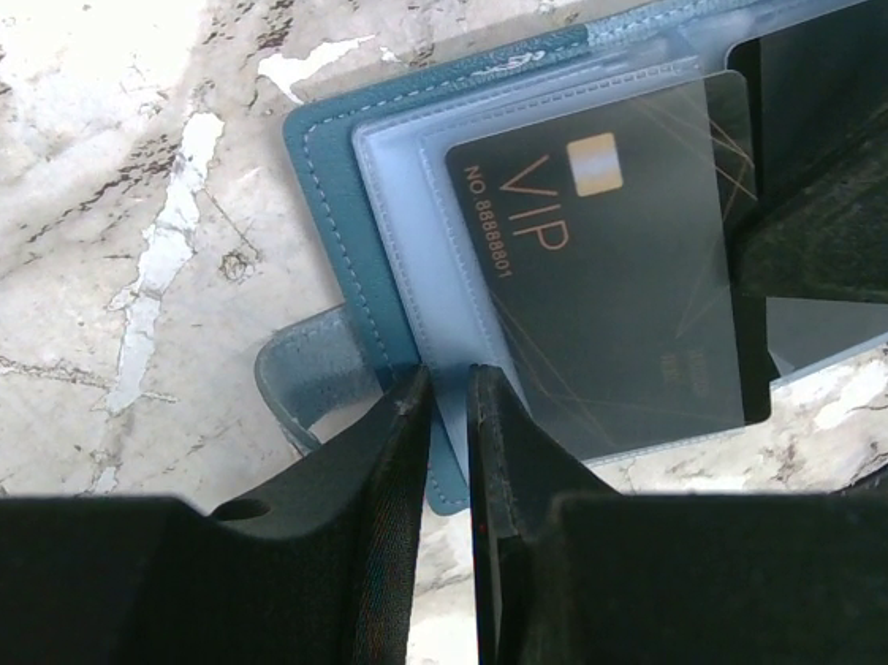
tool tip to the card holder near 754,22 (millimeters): 95
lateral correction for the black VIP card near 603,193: right
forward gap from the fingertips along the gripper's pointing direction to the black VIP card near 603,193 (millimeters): 20
